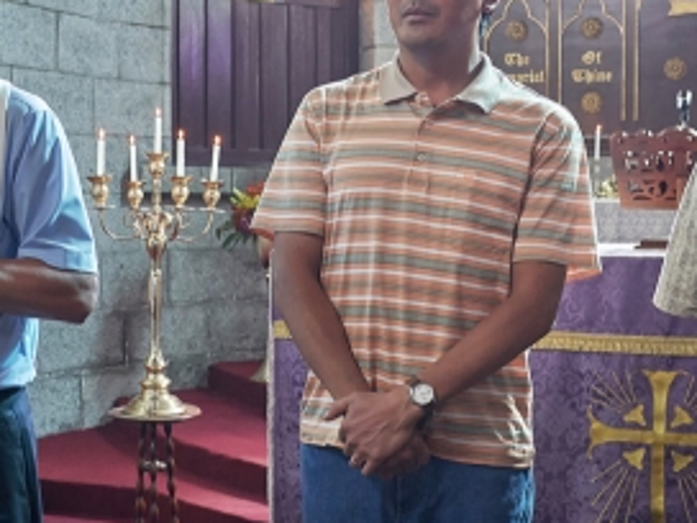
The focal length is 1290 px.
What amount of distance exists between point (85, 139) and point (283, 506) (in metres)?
3.31

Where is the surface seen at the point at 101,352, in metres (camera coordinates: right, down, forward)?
(-1.13, 0.42, 6.03)

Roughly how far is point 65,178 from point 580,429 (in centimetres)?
140

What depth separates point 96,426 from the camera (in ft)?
19.7

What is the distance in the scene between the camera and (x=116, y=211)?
6084 millimetres

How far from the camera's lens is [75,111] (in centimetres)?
590

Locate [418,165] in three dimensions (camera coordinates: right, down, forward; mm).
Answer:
(99, -134, 1806)

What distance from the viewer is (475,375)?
1.72 metres

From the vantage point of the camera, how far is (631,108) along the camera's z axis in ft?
18.9

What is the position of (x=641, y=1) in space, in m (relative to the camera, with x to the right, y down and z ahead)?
(1.31, -1.16, 5.71)

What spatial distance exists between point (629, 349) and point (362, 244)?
46.3 inches

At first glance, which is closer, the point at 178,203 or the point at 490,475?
the point at 490,475

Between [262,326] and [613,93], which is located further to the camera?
[262,326]

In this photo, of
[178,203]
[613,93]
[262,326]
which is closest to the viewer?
[178,203]

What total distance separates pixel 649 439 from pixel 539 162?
1190 mm

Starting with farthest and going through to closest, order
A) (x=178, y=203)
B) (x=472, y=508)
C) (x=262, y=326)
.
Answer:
(x=262, y=326) > (x=178, y=203) > (x=472, y=508)

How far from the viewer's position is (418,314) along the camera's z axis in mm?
1773

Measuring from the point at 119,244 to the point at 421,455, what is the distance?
4.51 metres

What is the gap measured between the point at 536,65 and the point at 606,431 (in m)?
3.32

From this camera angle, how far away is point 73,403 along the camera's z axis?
589 cm

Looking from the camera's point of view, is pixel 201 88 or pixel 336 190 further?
pixel 201 88

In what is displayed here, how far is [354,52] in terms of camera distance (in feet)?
23.4

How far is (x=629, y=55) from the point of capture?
18.8 feet
